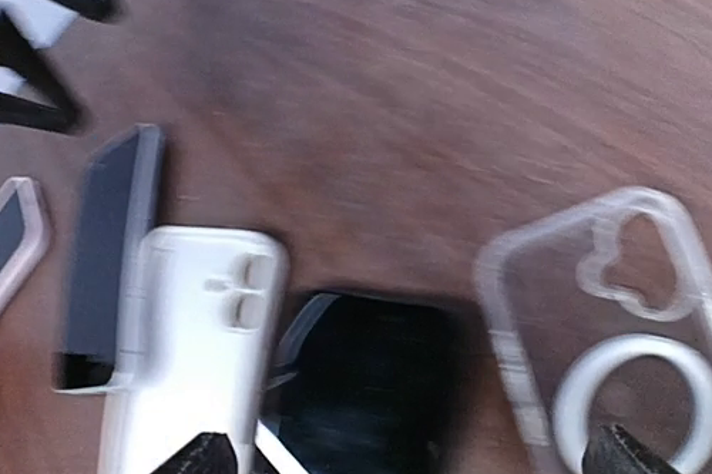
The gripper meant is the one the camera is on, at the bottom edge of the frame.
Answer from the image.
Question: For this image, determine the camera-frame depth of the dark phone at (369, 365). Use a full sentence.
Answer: From the lens, the dark phone at (369, 365) is about 16.8 centimetres away.

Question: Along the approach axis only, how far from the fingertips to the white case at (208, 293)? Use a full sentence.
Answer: Counting only the direction the gripper points, the white case at (208, 293) is ahead of the jaw tips by 10.7 centimetres.

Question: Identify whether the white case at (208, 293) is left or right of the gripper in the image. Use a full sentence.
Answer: The white case at (208, 293) is positioned to the gripper's left.

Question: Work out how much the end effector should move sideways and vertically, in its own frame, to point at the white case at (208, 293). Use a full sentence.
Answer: Aligning the claw with the white case at (208, 293) in the gripper's frame takes 8.7 centimetres to the left and 3.1 centimetres down.

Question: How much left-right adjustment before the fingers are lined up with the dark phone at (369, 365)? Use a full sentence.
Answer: Lining my fingers up with the dark phone at (369, 365) takes a sideways move of 1.3 centimetres to the left.

